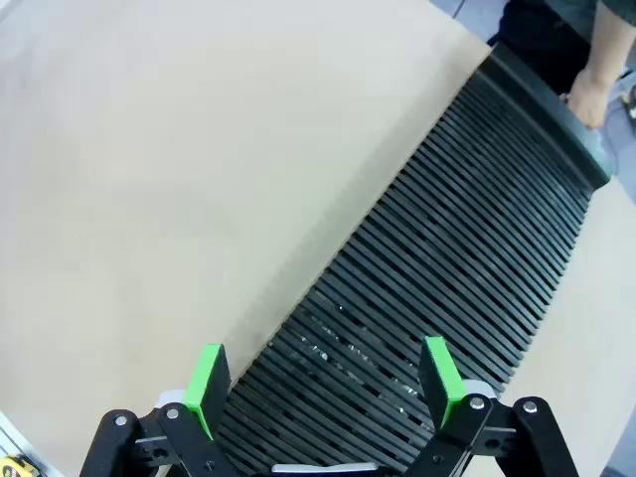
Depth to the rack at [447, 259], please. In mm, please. 252mm.
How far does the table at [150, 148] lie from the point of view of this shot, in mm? 254mm.
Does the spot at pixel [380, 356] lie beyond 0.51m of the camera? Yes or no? No.
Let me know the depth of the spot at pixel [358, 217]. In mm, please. 268mm.
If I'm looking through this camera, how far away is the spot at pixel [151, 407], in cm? 22.2cm.
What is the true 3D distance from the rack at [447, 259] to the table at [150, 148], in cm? 24.4cm.
